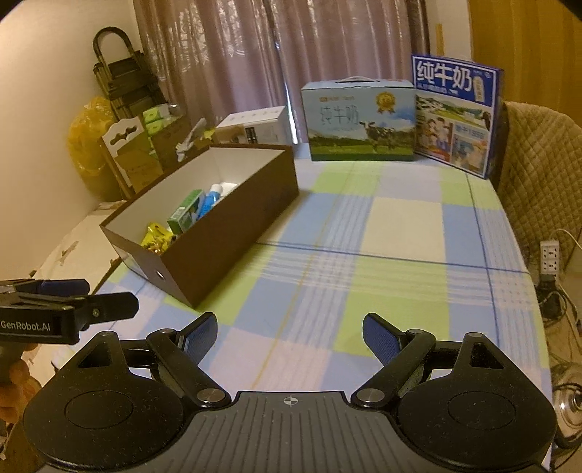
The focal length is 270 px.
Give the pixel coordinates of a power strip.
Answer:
[549, 258]

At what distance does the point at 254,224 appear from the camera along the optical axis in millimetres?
464

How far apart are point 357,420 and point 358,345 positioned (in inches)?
10.90

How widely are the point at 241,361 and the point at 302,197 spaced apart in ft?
1.187

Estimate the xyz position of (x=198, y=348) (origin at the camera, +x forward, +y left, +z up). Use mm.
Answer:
(103, 38, -41)

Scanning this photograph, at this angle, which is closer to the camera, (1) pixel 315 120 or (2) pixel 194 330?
(2) pixel 194 330

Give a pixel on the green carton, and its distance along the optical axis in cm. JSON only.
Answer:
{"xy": [186, 215], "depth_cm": 50.3}

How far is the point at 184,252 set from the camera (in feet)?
1.126

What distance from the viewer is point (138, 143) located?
1.248 metres

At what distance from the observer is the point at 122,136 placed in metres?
1.246

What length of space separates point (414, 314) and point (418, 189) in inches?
12.20

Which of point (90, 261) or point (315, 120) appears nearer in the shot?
point (315, 120)

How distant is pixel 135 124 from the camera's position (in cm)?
131.9

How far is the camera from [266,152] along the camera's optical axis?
0.537 meters

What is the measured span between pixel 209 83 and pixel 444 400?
1.900 m

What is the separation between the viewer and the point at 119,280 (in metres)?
0.463

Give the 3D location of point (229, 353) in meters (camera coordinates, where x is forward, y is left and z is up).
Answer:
(0.324, 0.080, -0.132)

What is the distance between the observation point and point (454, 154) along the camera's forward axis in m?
0.544

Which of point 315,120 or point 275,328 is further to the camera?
point 315,120
